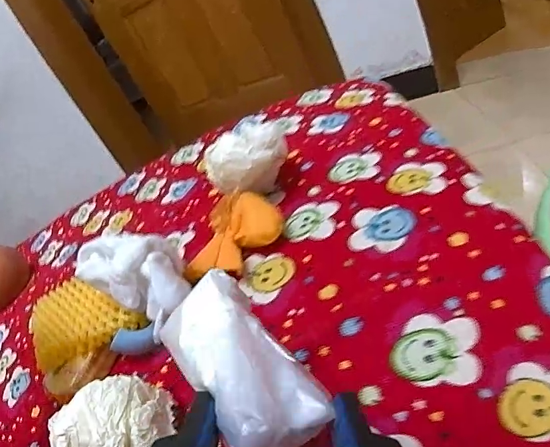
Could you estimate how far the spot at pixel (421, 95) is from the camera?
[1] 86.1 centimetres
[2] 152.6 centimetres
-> [2]
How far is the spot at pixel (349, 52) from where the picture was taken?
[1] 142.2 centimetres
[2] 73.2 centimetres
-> [1]
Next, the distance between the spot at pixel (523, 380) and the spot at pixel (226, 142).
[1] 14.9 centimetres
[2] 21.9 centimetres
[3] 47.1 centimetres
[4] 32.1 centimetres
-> [2]
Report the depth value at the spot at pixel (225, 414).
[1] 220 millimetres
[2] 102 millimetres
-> [2]
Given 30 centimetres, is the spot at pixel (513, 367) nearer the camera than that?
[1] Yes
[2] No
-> [1]
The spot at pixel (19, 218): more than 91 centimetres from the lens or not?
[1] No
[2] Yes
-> [2]
